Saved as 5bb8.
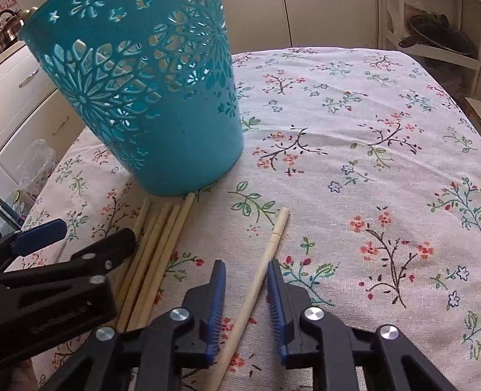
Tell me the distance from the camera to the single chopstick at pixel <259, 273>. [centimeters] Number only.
13.2
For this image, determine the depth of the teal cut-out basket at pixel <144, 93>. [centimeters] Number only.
11.4
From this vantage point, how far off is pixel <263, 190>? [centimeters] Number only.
17.0
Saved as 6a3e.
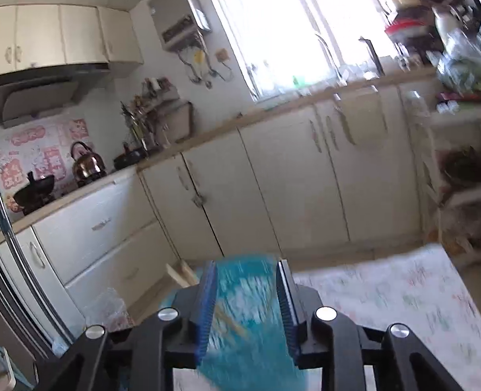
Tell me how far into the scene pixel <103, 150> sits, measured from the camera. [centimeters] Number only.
175.6
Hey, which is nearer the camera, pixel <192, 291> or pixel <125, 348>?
pixel <125, 348>
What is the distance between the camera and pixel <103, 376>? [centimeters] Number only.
5.0
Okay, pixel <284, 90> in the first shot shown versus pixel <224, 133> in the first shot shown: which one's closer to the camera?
pixel <224, 133> in the first shot shown
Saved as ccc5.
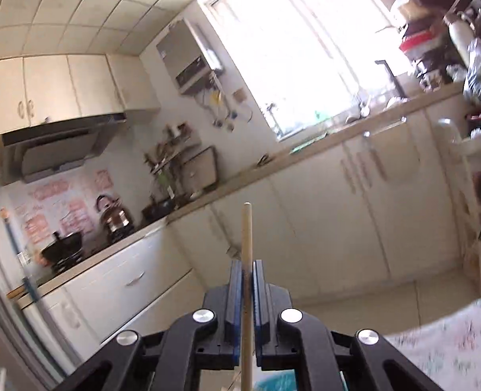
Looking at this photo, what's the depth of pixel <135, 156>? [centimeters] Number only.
201.0
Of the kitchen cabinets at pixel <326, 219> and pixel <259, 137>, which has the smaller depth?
kitchen cabinets at pixel <326, 219>
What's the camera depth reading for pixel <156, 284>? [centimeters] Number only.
126.5
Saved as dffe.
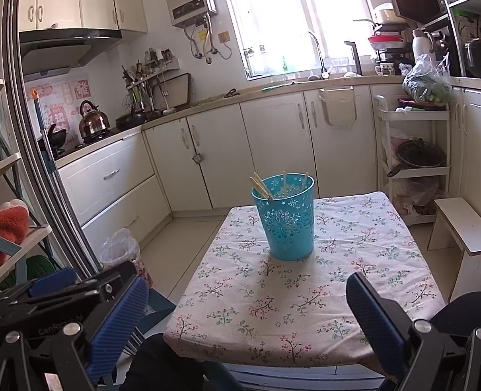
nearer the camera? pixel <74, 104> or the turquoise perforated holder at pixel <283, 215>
turquoise perforated holder at pixel <283, 215>
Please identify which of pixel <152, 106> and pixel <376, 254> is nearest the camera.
pixel <376, 254>
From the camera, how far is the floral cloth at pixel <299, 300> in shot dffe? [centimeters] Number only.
40.1
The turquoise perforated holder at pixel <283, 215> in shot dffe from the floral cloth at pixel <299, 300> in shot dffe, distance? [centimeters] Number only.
16.3
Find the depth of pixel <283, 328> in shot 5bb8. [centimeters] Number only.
7.3
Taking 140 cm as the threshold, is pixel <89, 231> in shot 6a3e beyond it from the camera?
no
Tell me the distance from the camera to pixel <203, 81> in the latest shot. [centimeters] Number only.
183.1
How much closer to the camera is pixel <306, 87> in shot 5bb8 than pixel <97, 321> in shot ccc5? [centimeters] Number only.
66.0
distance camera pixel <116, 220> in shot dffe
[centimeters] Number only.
134.7
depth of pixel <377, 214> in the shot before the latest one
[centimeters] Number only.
90.1
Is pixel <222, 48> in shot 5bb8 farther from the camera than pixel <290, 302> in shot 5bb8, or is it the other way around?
pixel <222, 48> in shot 5bb8
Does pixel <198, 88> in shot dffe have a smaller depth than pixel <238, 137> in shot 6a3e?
no
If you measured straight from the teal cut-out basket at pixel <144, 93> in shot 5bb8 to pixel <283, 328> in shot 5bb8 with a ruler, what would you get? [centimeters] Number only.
12.6
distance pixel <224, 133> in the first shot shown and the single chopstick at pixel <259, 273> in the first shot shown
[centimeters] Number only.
9.7
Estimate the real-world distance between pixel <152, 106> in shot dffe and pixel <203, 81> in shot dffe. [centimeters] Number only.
47.7
